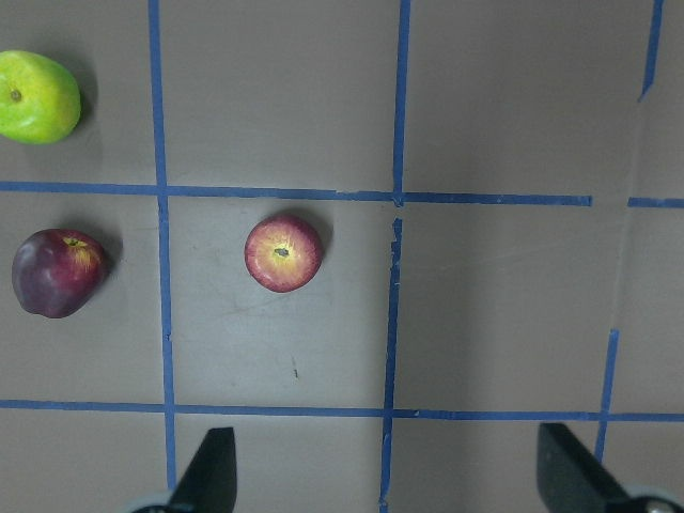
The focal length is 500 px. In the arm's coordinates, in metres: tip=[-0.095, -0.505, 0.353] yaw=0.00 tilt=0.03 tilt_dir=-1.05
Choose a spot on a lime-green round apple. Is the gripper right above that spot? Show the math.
Lime-green round apple: pixel (39, 90)
Spot straight below the gripper: (354, 266)
Offset right in the image ~ -0.272 m
Offset up in the image ~ 0.171 m
Image right, in the arm's axes = (cos(yaw), sin(yaw)) = (cos(0.00), sin(0.00)) = (1.000, 0.000)
Image up, in the arm's axes = (-sin(yaw), cos(yaw)) = (0.000, 1.000)
Move = offset right * image right + offset up * image up = -0.272 * (1.000, 0.000) + 0.171 * (0.000, 1.000) = (-0.272, 0.171) m
Target = tip + move = (-0.095, -0.505) + (-0.272, 0.171) = (-0.367, -0.334) m
Distance to move = sqrt((-0.272)**2 + 0.171**2) = 0.321 m
Lined up (within 0.02 m)? 0.321 >= 0.02, so no
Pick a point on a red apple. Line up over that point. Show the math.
Red apple: pixel (60, 264)
Spot straight below the gripper: (354, 266)
Offset right in the image ~ -0.268 m
Offset up in the image ~ 0.018 m
Image right, in the arm's axes = (cos(yaw), sin(yaw)) = (cos(0.00), sin(0.00)) = (1.000, 0.000)
Image up, in the arm's axes = (-sin(yaw), cos(yaw)) = (0.000, 1.000)
Move = offset right * image right + offset up * image up = -0.268 * (1.000, 0.000) + 0.018 * (0.000, 1.000) = (-0.268, 0.018) m
Target = tip + move = (-0.095, -0.505) + (-0.268, 0.018) = (-0.363, -0.487) m
Distance to move = sqrt((-0.268)**2 + 0.018**2) = 0.269 m
Lined up before the move (within 0.02 m)? 0.269 >= 0.02, so no
